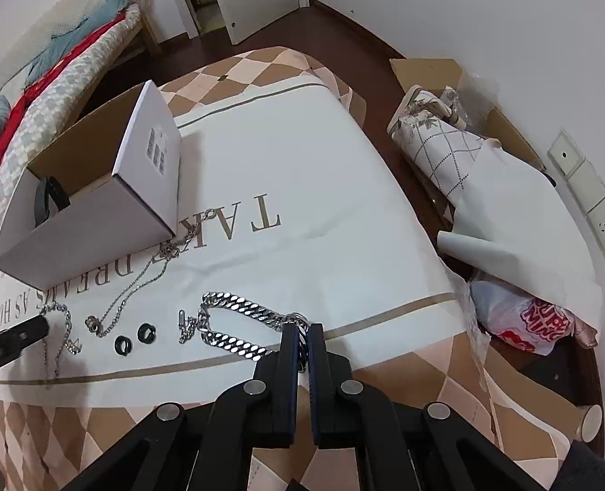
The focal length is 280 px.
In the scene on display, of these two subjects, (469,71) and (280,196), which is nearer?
(280,196)

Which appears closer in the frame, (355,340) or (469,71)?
(355,340)

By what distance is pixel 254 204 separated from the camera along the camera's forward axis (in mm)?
187

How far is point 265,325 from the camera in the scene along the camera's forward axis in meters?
0.149

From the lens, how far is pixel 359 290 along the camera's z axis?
150 millimetres

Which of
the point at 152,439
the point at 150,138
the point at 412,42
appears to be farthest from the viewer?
the point at 412,42

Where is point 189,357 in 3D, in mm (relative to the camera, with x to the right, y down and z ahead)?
(-67, 65, 146)

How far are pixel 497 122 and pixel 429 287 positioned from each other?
0.694m

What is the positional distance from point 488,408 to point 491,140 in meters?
0.653

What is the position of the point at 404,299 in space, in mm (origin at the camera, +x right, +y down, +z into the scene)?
(56, 29, 143)

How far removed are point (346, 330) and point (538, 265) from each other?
44.9 cm

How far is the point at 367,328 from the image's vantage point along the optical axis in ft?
0.460

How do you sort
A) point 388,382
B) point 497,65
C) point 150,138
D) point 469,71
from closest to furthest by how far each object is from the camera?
point 388,382
point 150,138
point 497,65
point 469,71

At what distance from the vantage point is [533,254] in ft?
1.220

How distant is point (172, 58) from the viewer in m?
1.427

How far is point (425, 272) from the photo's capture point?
0.487 feet

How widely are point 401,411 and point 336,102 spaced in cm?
24.4

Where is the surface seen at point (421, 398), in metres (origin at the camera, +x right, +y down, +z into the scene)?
(0.060, 0.076, 0.116)

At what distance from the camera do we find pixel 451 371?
0.389 ft

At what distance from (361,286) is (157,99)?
0.212 metres

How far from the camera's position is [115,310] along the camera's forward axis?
16.6cm

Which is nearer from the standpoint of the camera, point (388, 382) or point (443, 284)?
point (388, 382)

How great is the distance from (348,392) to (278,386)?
0.068 ft
